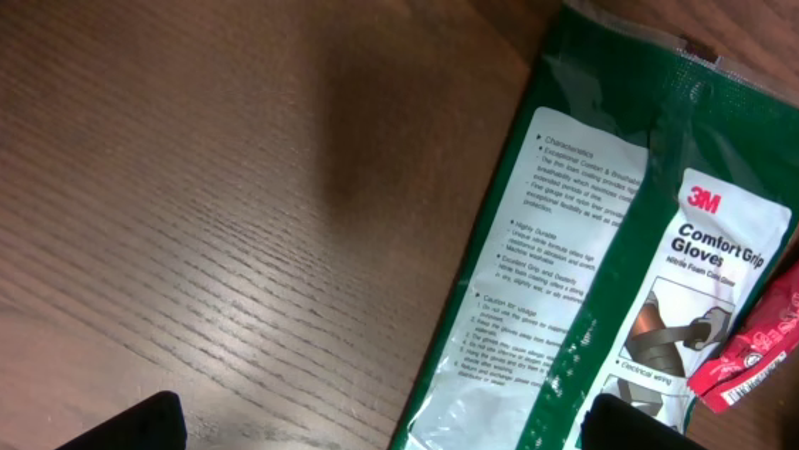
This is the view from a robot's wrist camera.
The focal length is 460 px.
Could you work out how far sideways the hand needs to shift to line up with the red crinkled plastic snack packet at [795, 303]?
Right by 18.3 centimeters
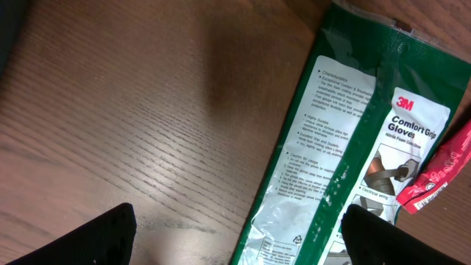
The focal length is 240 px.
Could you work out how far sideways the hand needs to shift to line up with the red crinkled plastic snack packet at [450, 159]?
Right by 18.2 centimeters
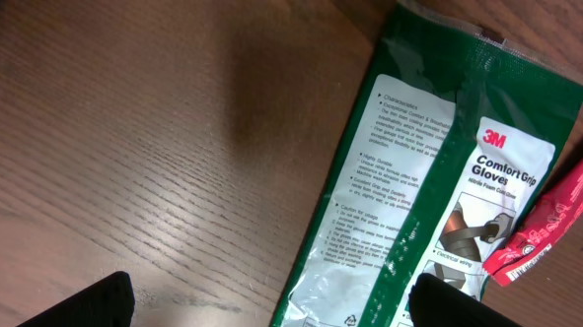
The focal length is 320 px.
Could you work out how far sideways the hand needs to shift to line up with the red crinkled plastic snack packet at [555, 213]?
Right by 18.2 centimeters
